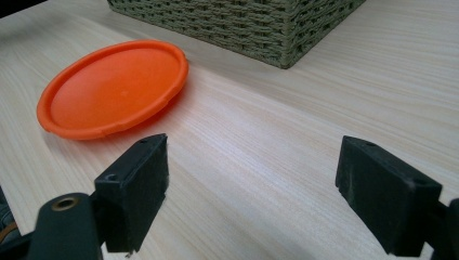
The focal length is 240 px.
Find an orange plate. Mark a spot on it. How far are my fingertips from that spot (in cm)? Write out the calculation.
Where the fingertips would meet: pixel (247, 143), depth ~ 11.2 cm
Orange plate: pixel (120, 83), depth ~ 25.6 cm
Forward = object depth - fingertip depth = 25.6 - 11.2 = 14.4 cm
Right of the fingertips ~ -12.7 cm
Down from the fingertips ~ -5.7 cm
Straight-line distance = sqrt(forward**2 + right**2 + down**2) = sqrt(14.4**2 + (-12.7)**2 + (-5.7)**2) = 20.0 cm
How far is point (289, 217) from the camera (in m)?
0.144
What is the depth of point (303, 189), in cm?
15.4
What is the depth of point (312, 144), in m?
0.176
